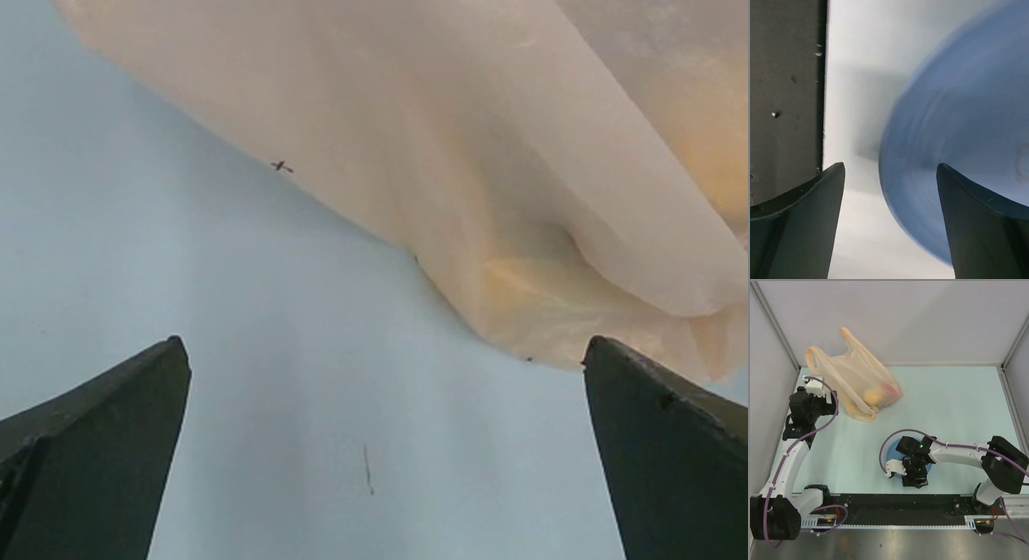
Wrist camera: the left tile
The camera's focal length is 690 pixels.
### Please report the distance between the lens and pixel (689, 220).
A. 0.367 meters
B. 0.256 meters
B.

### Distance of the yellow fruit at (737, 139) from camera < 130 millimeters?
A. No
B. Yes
A.

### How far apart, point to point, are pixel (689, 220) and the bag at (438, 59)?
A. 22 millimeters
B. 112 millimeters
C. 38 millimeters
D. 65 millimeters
B.

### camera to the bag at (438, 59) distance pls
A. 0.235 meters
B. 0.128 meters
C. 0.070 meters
A.

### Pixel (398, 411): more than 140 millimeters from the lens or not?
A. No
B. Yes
B.

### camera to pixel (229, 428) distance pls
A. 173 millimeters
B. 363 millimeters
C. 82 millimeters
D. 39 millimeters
B.

